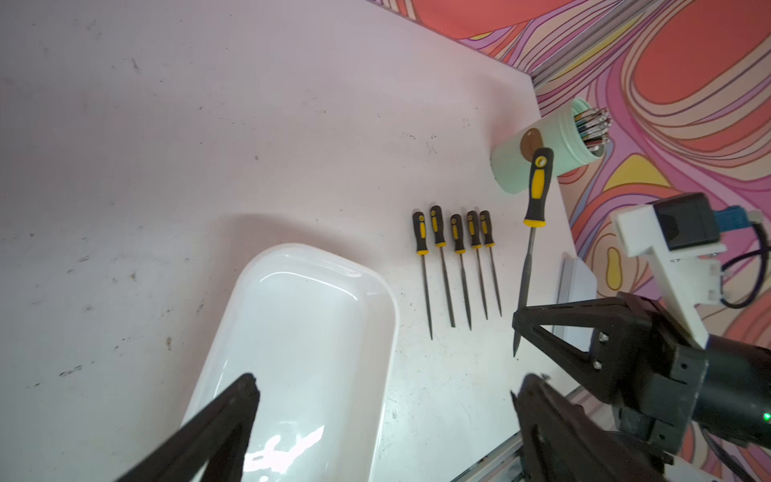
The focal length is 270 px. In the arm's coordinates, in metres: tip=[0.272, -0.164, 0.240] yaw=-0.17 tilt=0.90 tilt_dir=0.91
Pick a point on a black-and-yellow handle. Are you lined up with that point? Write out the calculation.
Black-and-yellow handle: pixel (419, 219)
Where the gripper would land if it went straight down: (276, 347)
Gap right in the picture ≈ 0.182 m
Gap up in the picture ≈ 0.162 m
Picture right, in the arm's axes = (cos(yaw), sin(yaw)) = (cos(-0.17), sin(-0.17)) = (0.986, -0.169)
Picture up, in the arm's axes = (-sin(yaw), cos(yaw)) = (0.169, 0.986)
Move = gap right * picture right + gap up * picture up = 0.182 * (0.986, -0.169) + 0.162 * (0.169, 0.986) = (0.207, 0.129) m
New position = tip + move = (0.272, -0.164) + (0.207, 0.129) = (0.479, -0.035) m
Length of the move = sqrt(0.207^2 + 0.129^2) = 0.244 m
Lined up (within 0.02 m)? 0.244 >= 0.02, so no
